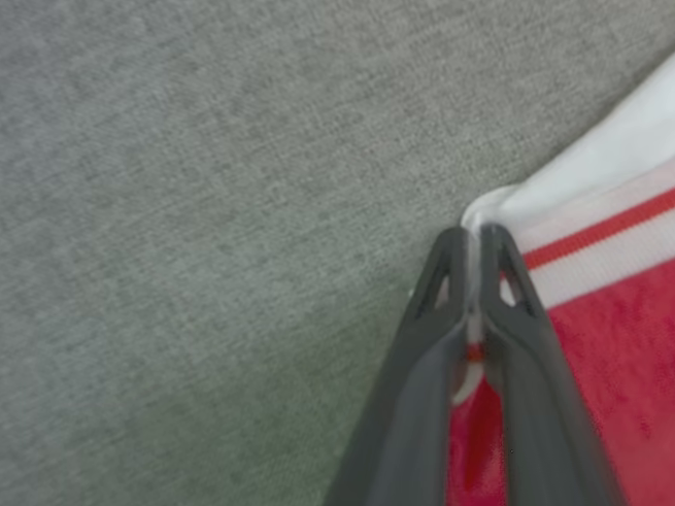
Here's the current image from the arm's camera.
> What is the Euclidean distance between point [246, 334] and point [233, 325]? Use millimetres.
3 millimetres.
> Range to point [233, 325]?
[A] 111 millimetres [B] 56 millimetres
[A]
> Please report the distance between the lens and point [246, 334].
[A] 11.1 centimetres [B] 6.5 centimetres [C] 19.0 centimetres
[A]
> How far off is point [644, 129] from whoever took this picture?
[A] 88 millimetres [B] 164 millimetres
[A]
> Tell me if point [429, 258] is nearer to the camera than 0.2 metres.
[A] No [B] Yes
[B]
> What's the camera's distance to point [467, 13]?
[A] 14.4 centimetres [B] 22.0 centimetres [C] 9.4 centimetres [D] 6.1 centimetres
[C]
